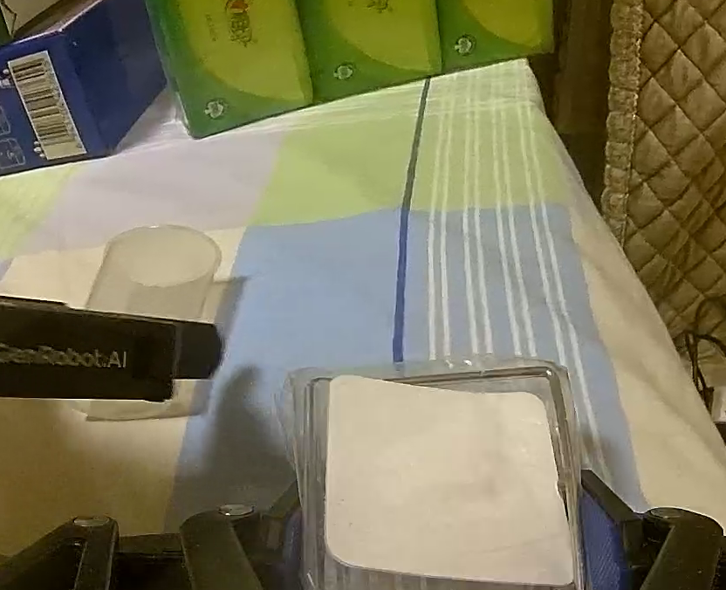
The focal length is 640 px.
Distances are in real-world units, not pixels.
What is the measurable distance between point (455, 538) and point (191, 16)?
32.5cm

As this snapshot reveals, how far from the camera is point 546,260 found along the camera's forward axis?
253mm

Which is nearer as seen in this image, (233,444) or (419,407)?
(419,407)

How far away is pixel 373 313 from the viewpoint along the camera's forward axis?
246mm

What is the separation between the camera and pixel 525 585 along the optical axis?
4.35 inches

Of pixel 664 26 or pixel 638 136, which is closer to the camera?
pixel 664 26

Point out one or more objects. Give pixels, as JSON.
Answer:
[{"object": "square clear plastic case", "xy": [440, 497]}]

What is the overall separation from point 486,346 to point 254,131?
22.3 cm

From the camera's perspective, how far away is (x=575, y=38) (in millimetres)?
434

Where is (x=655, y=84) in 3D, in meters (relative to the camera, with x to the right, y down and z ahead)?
(0.210, -0.158, 0.426)

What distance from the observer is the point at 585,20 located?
0.42m

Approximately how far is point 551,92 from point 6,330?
439 millimetres

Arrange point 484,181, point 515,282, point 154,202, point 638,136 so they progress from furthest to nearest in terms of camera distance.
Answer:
point 638,136 > point 154,202 > point 484,181 > point 515,282

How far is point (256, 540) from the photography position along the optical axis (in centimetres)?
10.1

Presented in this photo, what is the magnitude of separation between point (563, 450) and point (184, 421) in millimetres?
143

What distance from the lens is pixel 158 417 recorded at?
0.741 feet

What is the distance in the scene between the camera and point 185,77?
1.186 ft

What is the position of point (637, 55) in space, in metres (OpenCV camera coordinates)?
(0.193, -0.176, 0.418)
